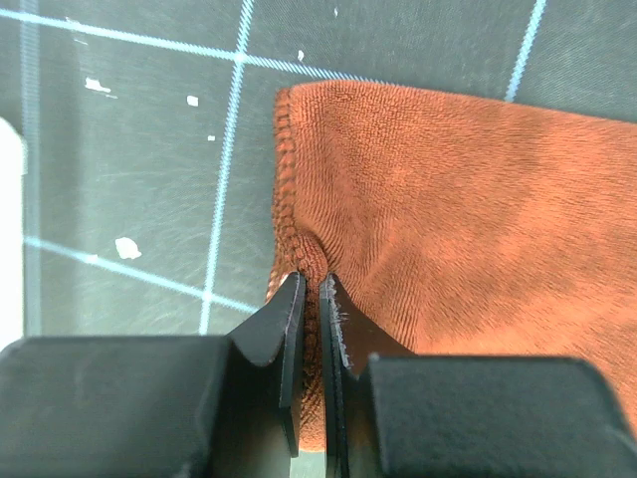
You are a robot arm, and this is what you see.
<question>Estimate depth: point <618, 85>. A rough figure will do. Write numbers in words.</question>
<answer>one hundred thirty millimetres</answer>
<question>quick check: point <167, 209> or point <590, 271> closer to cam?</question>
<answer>point <590, 271></answer>
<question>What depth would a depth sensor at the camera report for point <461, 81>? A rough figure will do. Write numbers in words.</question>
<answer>one hundred forty millimetres</answer>
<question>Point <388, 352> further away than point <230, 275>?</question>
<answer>nope</answer>
